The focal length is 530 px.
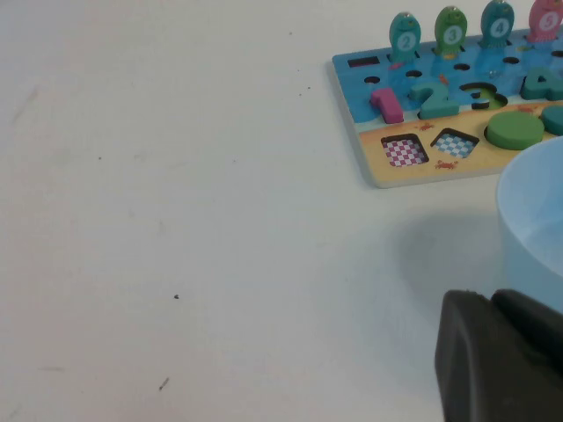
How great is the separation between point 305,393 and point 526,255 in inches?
4.35

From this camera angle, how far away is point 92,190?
366 millimetres

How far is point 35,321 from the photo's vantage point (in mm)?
284

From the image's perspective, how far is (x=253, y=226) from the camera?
323 mm

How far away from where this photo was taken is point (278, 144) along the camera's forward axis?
0.385 meters

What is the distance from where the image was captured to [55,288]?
0.301m

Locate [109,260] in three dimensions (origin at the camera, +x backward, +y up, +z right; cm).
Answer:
(-31.3, -2.6, -10.1)

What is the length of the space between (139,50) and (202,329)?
36.1 cm

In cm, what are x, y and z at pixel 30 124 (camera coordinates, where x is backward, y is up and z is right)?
(-44.6, 7.6, -20.9)

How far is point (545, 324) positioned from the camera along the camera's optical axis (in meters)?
0.096

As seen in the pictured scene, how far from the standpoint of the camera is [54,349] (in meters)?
0.269

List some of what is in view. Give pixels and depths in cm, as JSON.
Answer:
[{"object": "teal token", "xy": [405, 33], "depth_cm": 43.4}]

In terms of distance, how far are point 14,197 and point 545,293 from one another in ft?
1.084

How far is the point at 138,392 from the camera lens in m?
0.246

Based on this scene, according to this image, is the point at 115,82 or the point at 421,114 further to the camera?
the point at 115,82

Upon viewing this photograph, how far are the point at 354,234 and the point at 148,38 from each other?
362mm

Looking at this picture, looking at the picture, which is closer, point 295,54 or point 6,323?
point 6,323

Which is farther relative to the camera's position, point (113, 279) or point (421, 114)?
point (421, 114)
